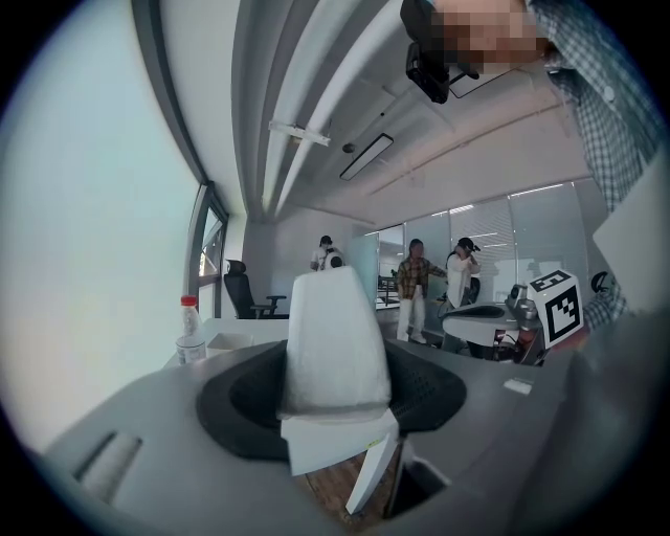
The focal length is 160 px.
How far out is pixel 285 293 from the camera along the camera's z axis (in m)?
3.237

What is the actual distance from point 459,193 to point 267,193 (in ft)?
10.217

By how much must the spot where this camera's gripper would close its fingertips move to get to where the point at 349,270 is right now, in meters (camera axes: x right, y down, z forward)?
(0.003, -0.050, 0.002)

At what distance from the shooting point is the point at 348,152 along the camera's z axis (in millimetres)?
2138

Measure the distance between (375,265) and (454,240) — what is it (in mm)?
2143

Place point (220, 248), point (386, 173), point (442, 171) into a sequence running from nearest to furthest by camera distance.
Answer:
point (220, 248) < point (442, 171) < point (386, 173)

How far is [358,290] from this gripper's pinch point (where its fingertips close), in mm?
40

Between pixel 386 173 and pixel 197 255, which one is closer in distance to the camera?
pixel 197 255

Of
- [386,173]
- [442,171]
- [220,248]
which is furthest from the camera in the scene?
[386,173]

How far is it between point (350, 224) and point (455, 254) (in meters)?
2.665

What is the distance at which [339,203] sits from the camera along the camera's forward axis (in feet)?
12.584

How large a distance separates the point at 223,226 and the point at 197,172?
3.812ft

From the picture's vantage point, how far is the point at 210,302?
70.60 inches

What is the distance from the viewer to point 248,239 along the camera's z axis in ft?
9.566

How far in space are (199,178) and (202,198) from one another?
17.7cm

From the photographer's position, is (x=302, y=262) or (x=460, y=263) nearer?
(x=460, y=263)

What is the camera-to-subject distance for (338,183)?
3.667 m

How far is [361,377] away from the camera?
67mm

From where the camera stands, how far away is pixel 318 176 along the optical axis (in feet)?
10.762

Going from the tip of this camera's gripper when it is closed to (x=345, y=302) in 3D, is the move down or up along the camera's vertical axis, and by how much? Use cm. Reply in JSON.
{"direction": "up", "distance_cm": 3.1}

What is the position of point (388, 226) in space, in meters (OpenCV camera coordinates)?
(1.390, -1.001, 3.819)

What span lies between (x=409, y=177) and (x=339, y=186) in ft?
5.677

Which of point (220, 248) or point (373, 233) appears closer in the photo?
point (220, 248)

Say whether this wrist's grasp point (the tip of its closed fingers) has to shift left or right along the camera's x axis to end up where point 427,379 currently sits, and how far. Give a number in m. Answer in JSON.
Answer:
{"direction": "right", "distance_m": 0.034}

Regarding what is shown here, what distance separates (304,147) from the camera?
1.039 meters

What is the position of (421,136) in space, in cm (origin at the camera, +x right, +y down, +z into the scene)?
(149.1, -221.4, 204.6)

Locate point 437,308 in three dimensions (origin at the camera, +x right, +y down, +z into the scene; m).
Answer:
(1.830, 0.751, 2.473)
